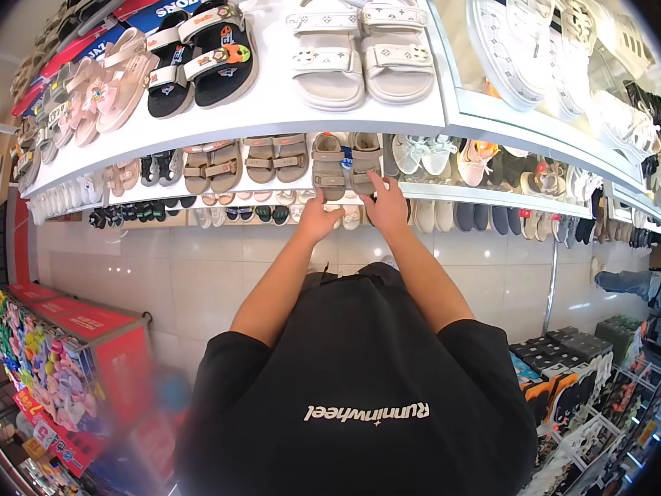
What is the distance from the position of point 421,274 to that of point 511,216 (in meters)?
1.14

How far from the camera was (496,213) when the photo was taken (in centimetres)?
116.8

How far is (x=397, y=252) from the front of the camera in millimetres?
515

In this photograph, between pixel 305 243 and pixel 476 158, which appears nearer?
pixel 305 243

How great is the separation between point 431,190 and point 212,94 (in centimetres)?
72.9

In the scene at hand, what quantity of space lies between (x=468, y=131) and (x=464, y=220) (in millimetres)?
1038

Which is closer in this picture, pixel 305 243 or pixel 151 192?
pixel 305 243

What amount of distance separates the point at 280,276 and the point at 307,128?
0.28m

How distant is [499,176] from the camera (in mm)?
1019

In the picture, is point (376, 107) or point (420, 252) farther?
point (420, 252)

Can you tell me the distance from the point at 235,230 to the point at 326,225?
1.13m

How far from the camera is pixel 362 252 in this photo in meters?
1.51

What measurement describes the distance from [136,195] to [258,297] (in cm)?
65.9

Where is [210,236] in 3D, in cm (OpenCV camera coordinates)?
(-78.6, -7.7, 153.2)

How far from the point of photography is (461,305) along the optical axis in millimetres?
400

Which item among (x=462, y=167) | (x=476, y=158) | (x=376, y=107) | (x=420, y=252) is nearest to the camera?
(x=376, y=107)

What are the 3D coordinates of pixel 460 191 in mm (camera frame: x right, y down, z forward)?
(504, -219, 874)

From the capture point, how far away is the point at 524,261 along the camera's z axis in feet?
5.01

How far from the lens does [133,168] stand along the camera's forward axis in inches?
25.18

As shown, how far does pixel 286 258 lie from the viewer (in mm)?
471

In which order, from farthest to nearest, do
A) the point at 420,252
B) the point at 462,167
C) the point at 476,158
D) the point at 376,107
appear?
the point at 462,167 → the point at 476,158 → the point at 420,252 → the point at 376,107

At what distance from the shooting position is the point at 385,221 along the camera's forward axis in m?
0.54

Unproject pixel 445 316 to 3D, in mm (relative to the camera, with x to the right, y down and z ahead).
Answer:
(200, 118, 397)
